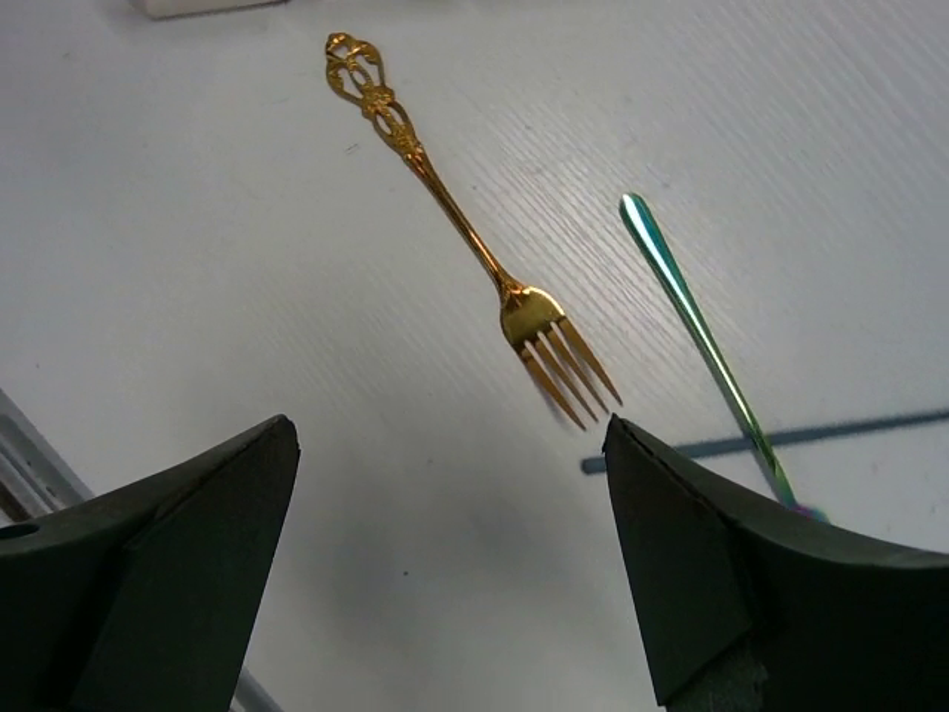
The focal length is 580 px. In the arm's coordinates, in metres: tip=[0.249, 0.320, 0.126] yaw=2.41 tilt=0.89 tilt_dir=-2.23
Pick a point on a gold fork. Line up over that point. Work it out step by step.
Gold fork: at (533, 315)
Where the gripper would land: (482, 403)
Gap right in the image ≈ 0.022 m
Gap up in the image ≈ 0.038 m
Image right, in the arm's axes = (cos(yaw), sin(yaw)) = (cos(2.41), sin(2.41)) = (-0.744, 0.668)
Image up, in the arm's axes = (-sin(yaw), cos(yaw)) = (-0.668, -0.744)
Move = gap right × image right + gap up × image up = 0.022 × (-0.744, 0.668) + 0.038 × (-0.668, -0.744) = (-0.042, -0.014) m
New position = tip + move = (0.249, 0.320) + (-0.042, -0.014) = (0.207, 0.306) m
Length of the move = √((-0.042)² + (-0.014)²) = 0.044 m
Already lined up (within 0.02 m)? 0.044 ≥ 0.02, so no
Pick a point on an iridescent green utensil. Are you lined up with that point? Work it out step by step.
Iridescent green utensil: at (694, 325)
Where the gripper would land: (482, 403)
Gap right in the image ≈ 0.091 m
Gap up in the image ≈ 0.035 m
Image right, in the arm's axes = (cos(yaw), sin(yaw)) = (cos(2.41), sin(2.41)) = (-0.744, 0.668)
Image up, in the arm's axes = (-sin(yaw), cos(yaw)) = (-0.668, -0.744)
Move = gap right × image right + gap up × image up = 0.091 × (-0.744, 0.668) + 0.035 × (-0.668, -0.744) = (-0.091, 0.035) m
New position = tip + move = (0.249, 0.320) + (-0.091, 0.035) = (0.158, 0.355) m
Length of the move = √((-0.091)² + 0.035²) = 0.097 m
Lined up (within 0.02 m)? 0.097 ≥ 0.02, so no
